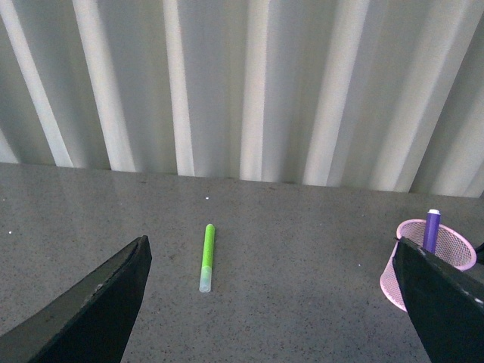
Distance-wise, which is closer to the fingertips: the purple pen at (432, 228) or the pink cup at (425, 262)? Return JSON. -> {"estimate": "pink cup"}
